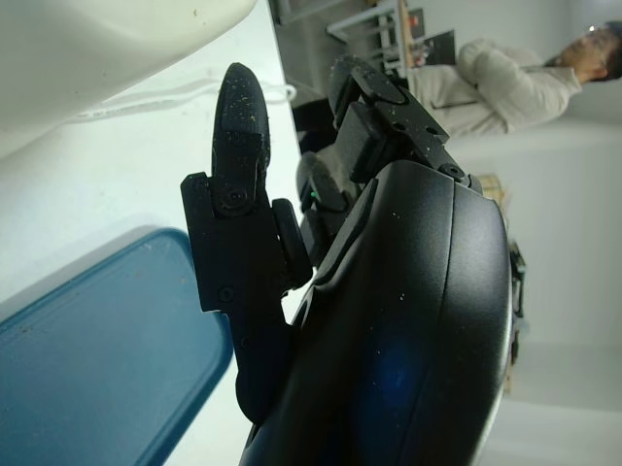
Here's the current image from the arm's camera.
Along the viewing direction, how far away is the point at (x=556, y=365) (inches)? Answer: ~134.4 in
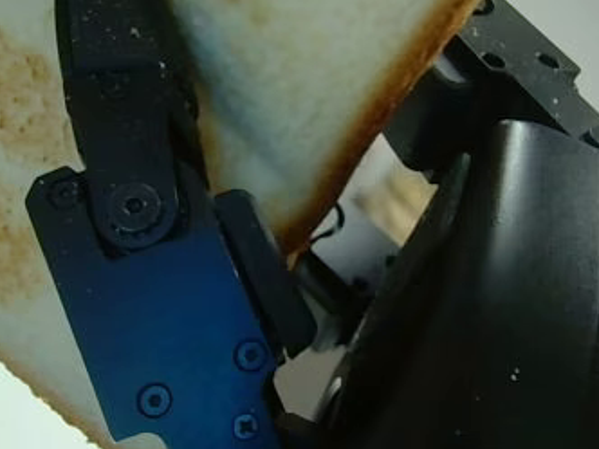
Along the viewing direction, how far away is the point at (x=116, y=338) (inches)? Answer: ~3.0 in
